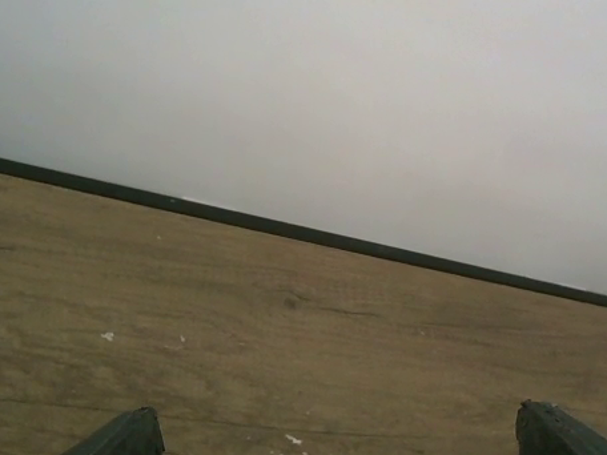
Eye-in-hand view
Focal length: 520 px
> distance from camera to pixel (493, 20)?
Roughly 47.3cm.
> Using depth, how far is pixel (305, 21) from pixel (256, 67)?
They're about 6.5cm apart.
> Estimate how far from the lens pixel (590, 213) is.
Pixel (590, 213) sits about 64.5cm away.
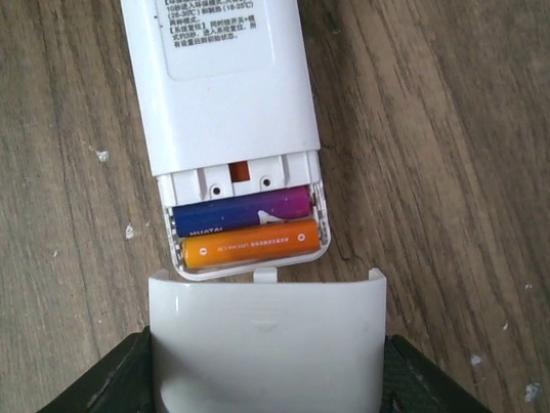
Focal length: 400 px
> distance from camera to pixel (433, 218)?
Roughly 15.7cm.
> Using depth, how far is pixel (310, 16) from pixel (238, 82)?
They're about 6.8cm apart.
> Estimate how far from the lens pixel (365, 386) is.
Pixel (365, 386) sits about 8.4cm away.
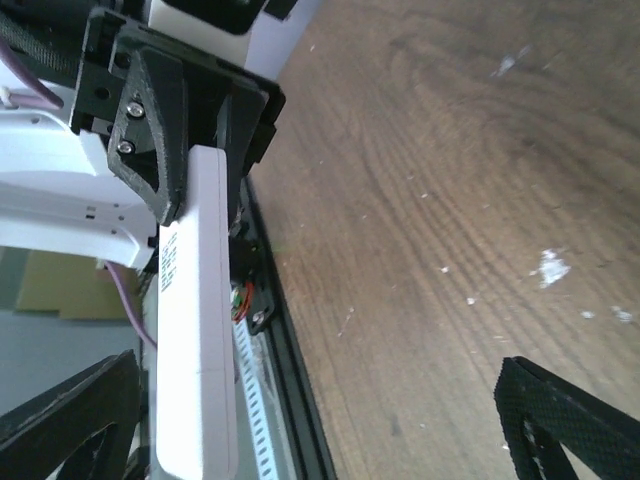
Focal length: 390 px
> distance from camera to pixel (468, 463)?
Roughly 26.1cm.
> Using depth, how far is pixel (522, 37) from pixel (422, 263)?
They're about 18.8cm apart.
> Estimate how far from the lens pixel (174, 225) is.
Pixel (174, 225) sits about 16.1cm away.
